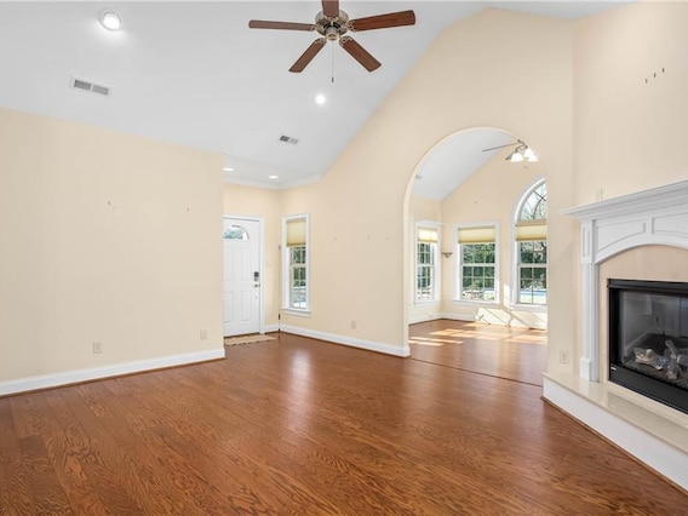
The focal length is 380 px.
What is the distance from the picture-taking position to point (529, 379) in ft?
14.0

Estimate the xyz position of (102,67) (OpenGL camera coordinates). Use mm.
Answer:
(-2363, 1864, -3673)

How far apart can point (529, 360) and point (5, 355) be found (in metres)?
6.01

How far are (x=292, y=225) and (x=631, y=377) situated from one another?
219 inches

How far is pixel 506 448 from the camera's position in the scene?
269cm

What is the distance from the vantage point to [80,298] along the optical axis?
4147 mm

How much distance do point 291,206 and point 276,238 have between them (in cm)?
69

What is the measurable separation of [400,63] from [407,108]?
1.88 ft

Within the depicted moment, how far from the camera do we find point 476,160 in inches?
321

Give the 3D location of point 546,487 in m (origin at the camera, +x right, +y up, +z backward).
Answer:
(1.18, -1.34, -2.24)

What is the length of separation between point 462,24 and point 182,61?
10.8 feet

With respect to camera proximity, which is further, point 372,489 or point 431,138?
point 431,138

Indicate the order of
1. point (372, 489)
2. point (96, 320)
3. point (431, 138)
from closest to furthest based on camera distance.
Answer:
point (372, 489) < point (96, 320) < point (431, 138)

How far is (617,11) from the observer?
3223mm

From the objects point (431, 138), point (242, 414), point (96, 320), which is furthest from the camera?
point (431, 138)

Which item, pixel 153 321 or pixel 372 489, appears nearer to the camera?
pixel 372 489

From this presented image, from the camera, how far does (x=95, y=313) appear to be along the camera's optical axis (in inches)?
167

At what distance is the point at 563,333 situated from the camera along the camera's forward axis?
373cm

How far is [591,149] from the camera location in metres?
3.45

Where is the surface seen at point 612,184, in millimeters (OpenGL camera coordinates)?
(2241, 612, -3226)

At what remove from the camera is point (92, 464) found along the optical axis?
2.46 metres

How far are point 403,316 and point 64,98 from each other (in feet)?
15.4

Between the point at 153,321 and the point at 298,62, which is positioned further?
the point at 153,321
